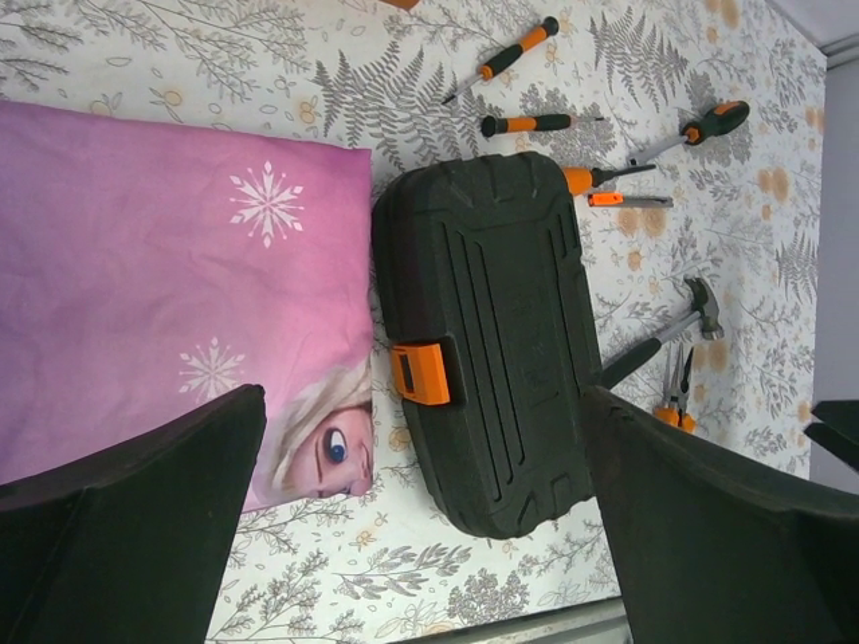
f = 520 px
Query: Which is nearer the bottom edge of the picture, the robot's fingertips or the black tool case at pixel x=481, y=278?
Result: the robot's fingertips
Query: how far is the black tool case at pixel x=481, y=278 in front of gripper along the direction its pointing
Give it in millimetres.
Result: 147 millimetres
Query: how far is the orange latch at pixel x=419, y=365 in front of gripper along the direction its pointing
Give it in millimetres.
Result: 104 millimetres
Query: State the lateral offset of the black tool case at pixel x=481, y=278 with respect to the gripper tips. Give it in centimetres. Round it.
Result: 3 centimetres to the right
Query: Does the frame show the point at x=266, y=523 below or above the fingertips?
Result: below
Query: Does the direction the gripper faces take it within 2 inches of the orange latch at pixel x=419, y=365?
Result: no
